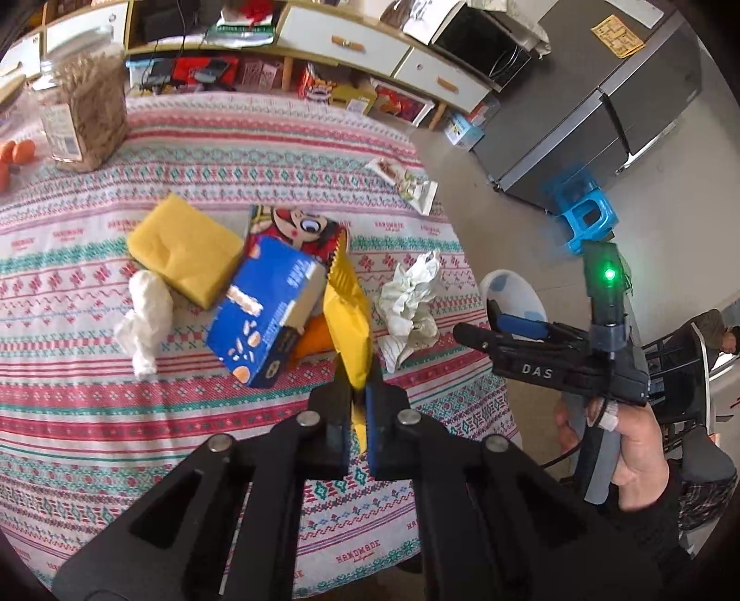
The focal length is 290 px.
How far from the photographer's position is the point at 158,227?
17.6cm

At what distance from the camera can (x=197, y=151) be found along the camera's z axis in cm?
25.1

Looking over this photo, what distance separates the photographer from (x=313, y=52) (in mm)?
724

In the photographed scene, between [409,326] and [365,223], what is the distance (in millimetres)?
139

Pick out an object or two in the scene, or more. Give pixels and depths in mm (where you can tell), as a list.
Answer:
- snack bag (305, 231): 217 mm
- patterned tablecloth (139, 416): 141 mm
- blue carton (266, 315): 169 mm
- blue stool (585, 215): 1602 mm
- yellow sponge (185, 250): 182 mm
- yellow snack packet (347, 319)

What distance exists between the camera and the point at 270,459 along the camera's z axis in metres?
0.056

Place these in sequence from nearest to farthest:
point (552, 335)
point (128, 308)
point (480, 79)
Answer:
point (128, 308), point (552, 335), point (480, 79)

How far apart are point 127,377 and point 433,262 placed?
0.249 m

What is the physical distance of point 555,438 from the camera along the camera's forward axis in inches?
30.48

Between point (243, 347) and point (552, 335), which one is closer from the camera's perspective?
point (243, 347)

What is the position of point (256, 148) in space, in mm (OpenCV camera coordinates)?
(-118, -167, 289)

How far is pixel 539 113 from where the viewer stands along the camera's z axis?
937 mm

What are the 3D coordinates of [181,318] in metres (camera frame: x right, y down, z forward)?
(-0.135, 0.021, 0.189)

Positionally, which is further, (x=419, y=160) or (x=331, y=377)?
(x=419, y=160)

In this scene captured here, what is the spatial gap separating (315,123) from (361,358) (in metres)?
0.371

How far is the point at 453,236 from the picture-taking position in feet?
1.267

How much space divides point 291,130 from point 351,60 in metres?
0.782

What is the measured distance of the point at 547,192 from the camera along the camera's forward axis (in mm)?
1310
